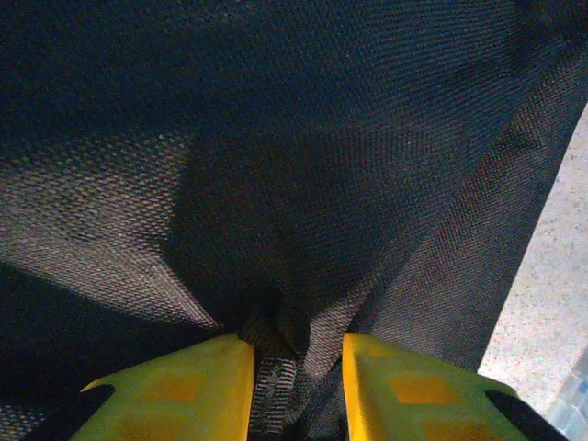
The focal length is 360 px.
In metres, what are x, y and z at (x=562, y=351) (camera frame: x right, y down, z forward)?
(0.262, 0.128, 0.345)

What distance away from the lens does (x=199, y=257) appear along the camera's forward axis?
0.257 feet

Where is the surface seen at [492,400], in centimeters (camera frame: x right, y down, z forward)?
(3.4, 3.0, 6.0)

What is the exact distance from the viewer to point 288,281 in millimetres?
90

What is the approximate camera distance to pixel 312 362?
9.3 centimetres

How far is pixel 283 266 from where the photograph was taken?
0.089 m

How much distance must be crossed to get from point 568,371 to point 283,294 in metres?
0.408

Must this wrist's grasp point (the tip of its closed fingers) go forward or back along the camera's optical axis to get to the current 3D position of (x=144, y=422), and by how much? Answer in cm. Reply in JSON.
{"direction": "back", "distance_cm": 3.4}

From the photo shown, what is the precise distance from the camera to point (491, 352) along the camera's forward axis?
0.290 metres

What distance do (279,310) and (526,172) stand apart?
99 mm

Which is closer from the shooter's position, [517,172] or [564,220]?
[517,172]

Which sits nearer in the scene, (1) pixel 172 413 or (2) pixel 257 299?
(1) pixel 172 413

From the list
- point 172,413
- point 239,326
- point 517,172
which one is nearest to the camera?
point 172,413

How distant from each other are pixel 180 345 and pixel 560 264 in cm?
36.0

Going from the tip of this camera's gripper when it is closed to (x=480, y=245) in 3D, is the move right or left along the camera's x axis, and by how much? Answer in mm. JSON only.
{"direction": "right", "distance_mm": 65}

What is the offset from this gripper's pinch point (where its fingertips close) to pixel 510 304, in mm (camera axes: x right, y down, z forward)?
(177, 36, 200)

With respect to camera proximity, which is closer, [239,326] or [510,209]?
[239,326]

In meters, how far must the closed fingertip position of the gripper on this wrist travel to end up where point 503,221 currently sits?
0.087

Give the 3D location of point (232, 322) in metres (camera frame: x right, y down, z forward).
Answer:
(-0.015, 0.025, 0.085)

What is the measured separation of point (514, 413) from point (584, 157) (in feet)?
1.154

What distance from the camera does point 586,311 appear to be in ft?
1.167

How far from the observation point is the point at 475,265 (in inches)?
5.07

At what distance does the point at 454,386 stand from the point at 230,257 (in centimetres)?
5.2

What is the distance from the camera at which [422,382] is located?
0.228ft

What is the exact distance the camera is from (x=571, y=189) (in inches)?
12.26

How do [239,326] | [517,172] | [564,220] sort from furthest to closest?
[564,220]
[517,172]
[239,326]
